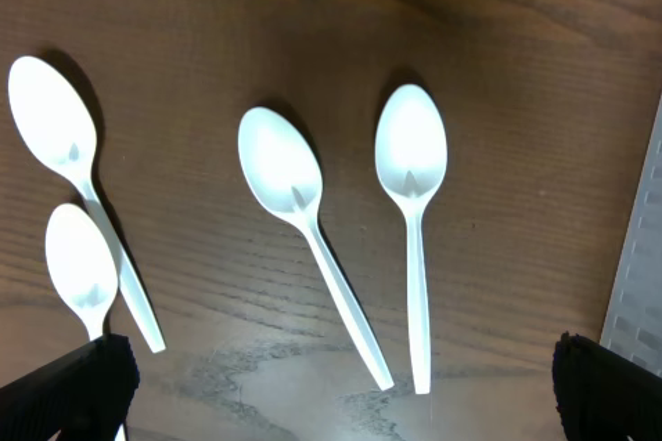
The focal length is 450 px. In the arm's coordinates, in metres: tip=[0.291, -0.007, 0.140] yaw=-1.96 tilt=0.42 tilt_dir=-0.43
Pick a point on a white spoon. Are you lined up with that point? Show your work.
White spoon: pixel (78, 253)
Going straight down, the gripper lands at: (331, 254)
Error right in the picture ≈ -0.134 m
Error up in the picture ≈ 0.001 m
Picture right, in the arm's axes = (cos(yaw), sin(yaw)) = (cos(-1.96), sin(-1.96)) = (-0.379, -0.925)
Picture up, in the arm's axes = (-sin(yaw), cos(yaw)) = (0.925, -0.379)
Move = error right × picture right + error up × picture up = -0.134 × (-0.379, -0.925) + 0.001 × (0.925, -0.379) = (0.052, 0.124) m
Target = tip + move = (0.291, -0.007) + (0.052, 0.124) = (0.343, 0.117) m
Length of the move = √(0.052² + 0.124²) = 0.134 m
Lined up (within 0.02 m)? 0.134 ≥ 0.02, so no
